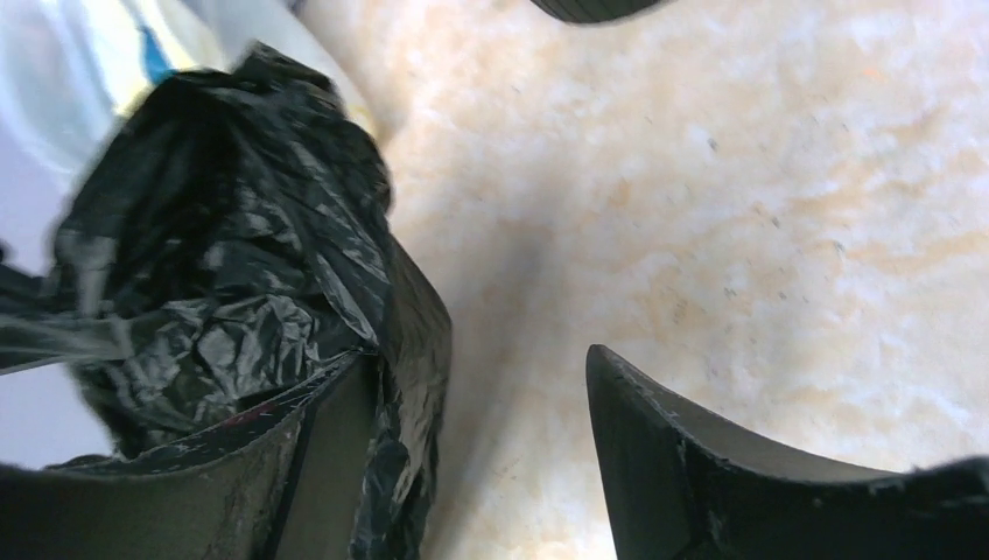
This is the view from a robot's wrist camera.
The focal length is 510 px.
How far past the fingertips, in the pointing direction, is the bag at (235, 308)?
Answer: About 0.025 m
Sideways distance, fingertips to the bag at (235, 308)?
Answer: Left: 0.086 m
